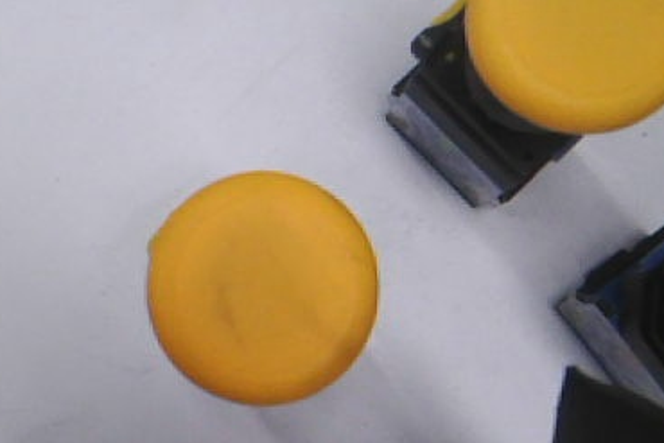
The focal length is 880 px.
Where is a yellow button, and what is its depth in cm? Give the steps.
Position in the image: (261, 271)
Edges: (262, 173), (262, 404)
Size in the image = 404 - 173 = 231 px
Actual size ≈ 3.8 cm
Distance from the camera = focal length · actual size / size in the image = 880 · 3.8 / 231 = 14.5 cm
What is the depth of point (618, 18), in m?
0.14
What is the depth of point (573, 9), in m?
0.14
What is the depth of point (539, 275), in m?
0.21
